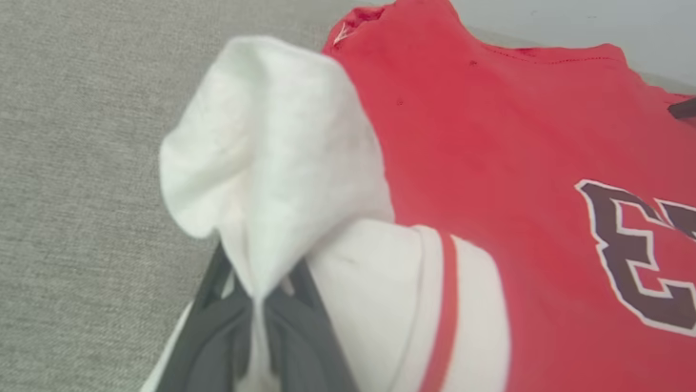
Determine whether the spot at pixel <429, 101> or the spot at pixel <474, 192> is closer to the camera.
Answer: The spot at pixel <474, 192> sits closer.
Give the depth of the spot at pixel <522, 1> relative to the camera.
Answer: That's 22.6 in.
Please tell me the depth of the spot at pixel <109, 269> as seen from the camera.
Answer: Looks like 5.7 in.
How much extra depth does the spot at pixel <113, 174> have over the spot at pixel <83, 262>?
Answer: Roughly 1.1 in.
